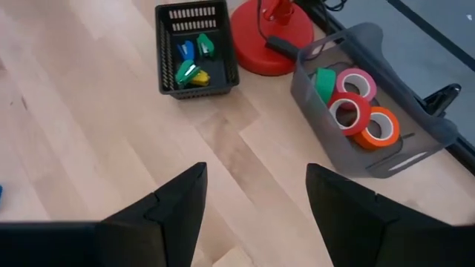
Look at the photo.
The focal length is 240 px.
- Viewed in portrait after a clockwise quarter-turn, does the green tape roll lie toward the top or bottom?
= bottom
- Cropping away the half of the image with the green tape roll, which half would be kept, right or left?
= left
